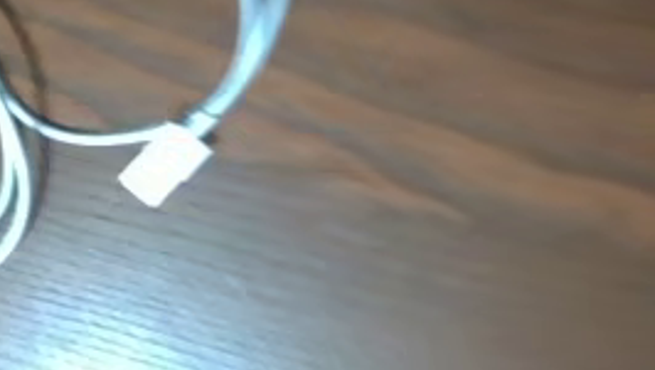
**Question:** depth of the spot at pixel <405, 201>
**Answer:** Estimated at 24.6cm.

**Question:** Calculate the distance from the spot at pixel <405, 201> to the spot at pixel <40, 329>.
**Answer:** Around 12.5cm, point to point.

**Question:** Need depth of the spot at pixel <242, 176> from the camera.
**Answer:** It's 24.7cm away.

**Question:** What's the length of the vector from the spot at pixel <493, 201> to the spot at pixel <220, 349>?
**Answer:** Around 9.4cm.

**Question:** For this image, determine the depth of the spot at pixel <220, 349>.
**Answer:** It's 25.3cm away.

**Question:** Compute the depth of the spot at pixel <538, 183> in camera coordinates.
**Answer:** Its depth is about 24.5cm.

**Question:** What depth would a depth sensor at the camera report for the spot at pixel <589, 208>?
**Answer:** Approximately 24.5cm.

